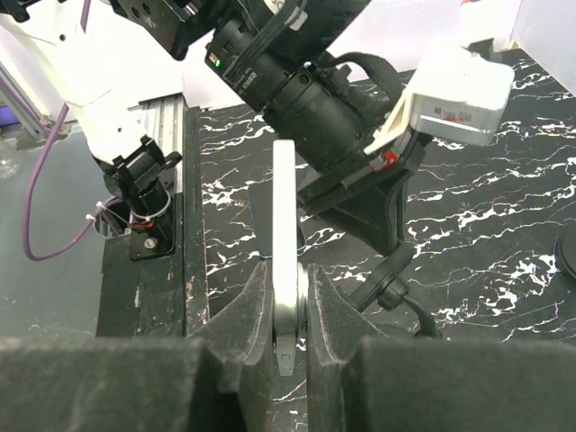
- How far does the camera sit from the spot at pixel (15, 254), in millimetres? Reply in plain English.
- The spot at pixel (15, 254) is at a depth of 637 millimetres.
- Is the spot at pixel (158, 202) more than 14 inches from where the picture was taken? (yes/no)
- Yes
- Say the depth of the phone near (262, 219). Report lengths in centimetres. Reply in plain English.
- Along the camera's viewing axis, the phone near (262, 219) is 61.2 centimetres out.
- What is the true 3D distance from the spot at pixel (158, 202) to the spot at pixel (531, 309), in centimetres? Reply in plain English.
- A straight line from the spot at pixel (158, 202) to the spot at pixel (531, 309) would be 54.2 centimetres long.
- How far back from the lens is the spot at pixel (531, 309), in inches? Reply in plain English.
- Measured from the camera, the spot at pixel (531, 309) is 18.5 inches away.
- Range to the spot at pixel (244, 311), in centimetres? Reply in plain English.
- The camera sees the spot at pixel (244, 311) at a depth of 9.5 centimetres.
